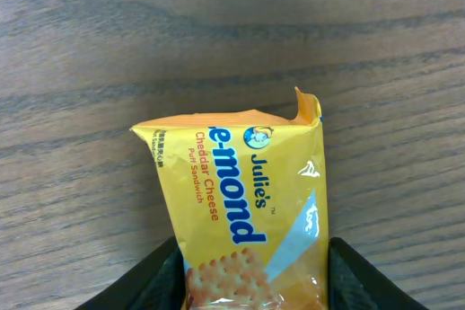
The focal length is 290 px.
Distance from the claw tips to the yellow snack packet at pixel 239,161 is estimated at 35mm.
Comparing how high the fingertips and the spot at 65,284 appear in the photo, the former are higher.
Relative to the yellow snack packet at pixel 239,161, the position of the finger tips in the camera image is lower.
